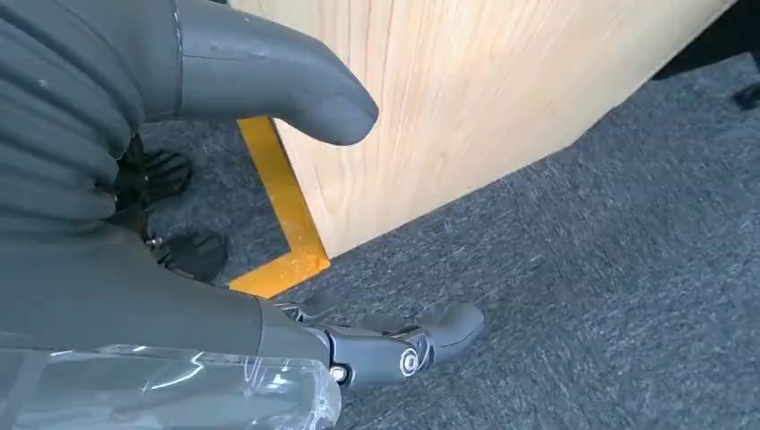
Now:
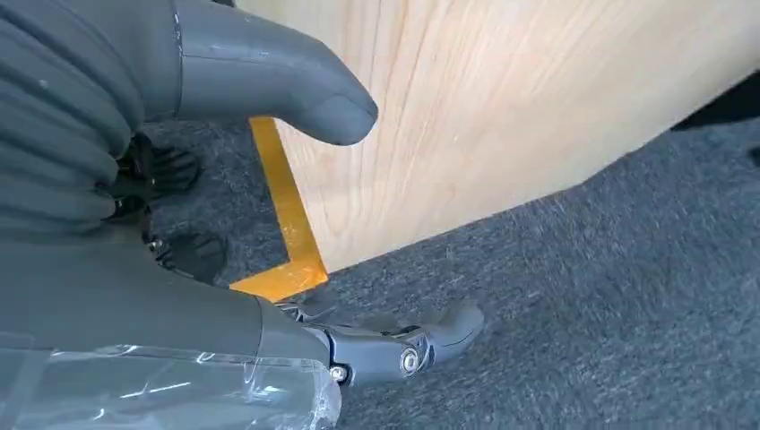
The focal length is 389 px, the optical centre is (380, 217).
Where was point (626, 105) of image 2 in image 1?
[606, 50]
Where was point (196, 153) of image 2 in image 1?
[186, 154]
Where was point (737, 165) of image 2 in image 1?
[722, 111]
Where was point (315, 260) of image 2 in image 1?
[317, 247]
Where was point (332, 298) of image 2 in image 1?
[337, 283]
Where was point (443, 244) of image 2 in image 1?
[441, 218]
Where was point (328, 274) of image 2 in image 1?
[330, 259]
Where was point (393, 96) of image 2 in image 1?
[375, 47]
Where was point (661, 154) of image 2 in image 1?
[647, 108]
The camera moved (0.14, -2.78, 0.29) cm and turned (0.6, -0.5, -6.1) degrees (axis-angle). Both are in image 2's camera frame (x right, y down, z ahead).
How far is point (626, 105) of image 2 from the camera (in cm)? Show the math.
In image 1: (606, 50)
Lens distortion: small
Without the rotation = (606, 50) rotated by (-0.6, 0.5, 6.1) degrees = (626, 79)
Shift in y = 79 - 105 = -26 px
Pixels from centre = 79 - 217 = -138 px
Depth = (focal length * move down - pixels from centre * move ahead) / shift = (389 * (-2.78) - (-138) * 0.29) / (-26) = (-1081.42 - (-40.02)) / (-26) = -1041.4 / (-26) = 40.1 cm
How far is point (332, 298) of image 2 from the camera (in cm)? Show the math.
In image 1: (337, 283)
Lens distortion: small
Without the rotation = (337, 283) rotated by (-0.6, 0.5, 6.1) degrees = (333, 282)
Shift in y = 282 - 298 = -16 px
Pixels from centre = 282 - 217 = 65 px
Depth = (focal length * move down - pixels from centre * move ahead) / shift = (389 * (-2.78) - 65 * 0.29) / (-16) = (-1081.42 - 18.85) / (-16) = -1100.27 / (-16) = 68.8 cm
